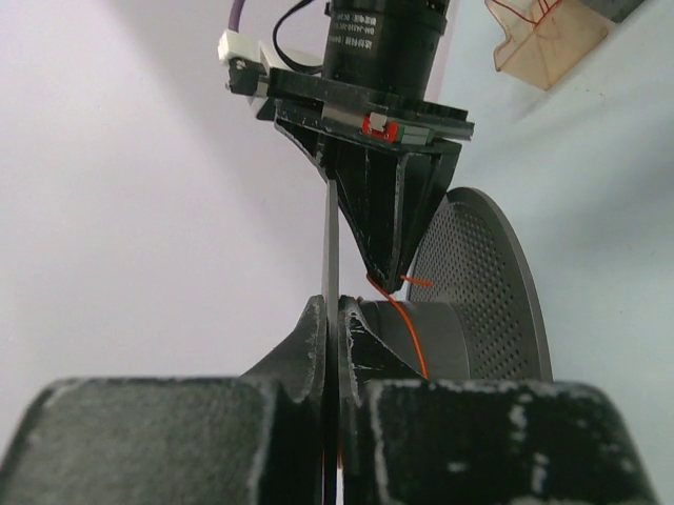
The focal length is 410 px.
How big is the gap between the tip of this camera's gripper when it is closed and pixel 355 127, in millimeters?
93

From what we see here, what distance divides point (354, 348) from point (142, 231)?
0.500 metres

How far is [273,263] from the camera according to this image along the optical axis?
575 mm

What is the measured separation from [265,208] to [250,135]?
0.106 m

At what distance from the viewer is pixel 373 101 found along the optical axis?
0.186 metres

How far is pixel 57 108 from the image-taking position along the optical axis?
1.637 ft

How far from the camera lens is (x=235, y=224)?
1.843 ft

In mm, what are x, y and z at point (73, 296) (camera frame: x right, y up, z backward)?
(-322, -49, -491)

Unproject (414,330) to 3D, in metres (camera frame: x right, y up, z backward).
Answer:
(0.034, -0.034, -0.188)

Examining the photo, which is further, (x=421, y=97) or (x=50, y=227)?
(x=50, y=227)

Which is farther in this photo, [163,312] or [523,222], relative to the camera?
[163,312]

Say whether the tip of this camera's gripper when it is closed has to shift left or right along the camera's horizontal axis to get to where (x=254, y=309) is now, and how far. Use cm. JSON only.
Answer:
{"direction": "left", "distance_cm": 11.6}

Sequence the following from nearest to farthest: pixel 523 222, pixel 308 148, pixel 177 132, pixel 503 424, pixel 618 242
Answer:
pixel 503 424
pixel 308 148
pixel 618 242
pixel 523 222
pixel 177 132

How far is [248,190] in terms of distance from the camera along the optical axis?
1.873 ft

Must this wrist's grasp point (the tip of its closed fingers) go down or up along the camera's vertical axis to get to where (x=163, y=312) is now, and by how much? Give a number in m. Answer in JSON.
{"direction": "down", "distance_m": 0.056}

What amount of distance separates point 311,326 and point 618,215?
30.9cm

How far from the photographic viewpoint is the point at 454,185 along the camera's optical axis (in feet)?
1.822

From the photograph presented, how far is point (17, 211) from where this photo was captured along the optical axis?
477mm

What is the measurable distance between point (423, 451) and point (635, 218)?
349mm

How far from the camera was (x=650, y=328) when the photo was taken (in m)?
0.272

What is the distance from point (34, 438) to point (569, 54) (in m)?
0.488

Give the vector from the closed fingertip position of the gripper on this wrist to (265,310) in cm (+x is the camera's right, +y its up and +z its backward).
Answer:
(-10.1, -5.8, -41.8)

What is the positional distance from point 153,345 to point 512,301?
1.604ft

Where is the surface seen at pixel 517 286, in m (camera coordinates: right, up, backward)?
(0.059, -0.010, -0.138)

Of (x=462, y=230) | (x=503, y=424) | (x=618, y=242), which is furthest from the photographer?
(x=618, y=242)

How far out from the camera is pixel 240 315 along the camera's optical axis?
555 mm

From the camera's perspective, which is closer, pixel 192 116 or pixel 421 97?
pixel 421 97
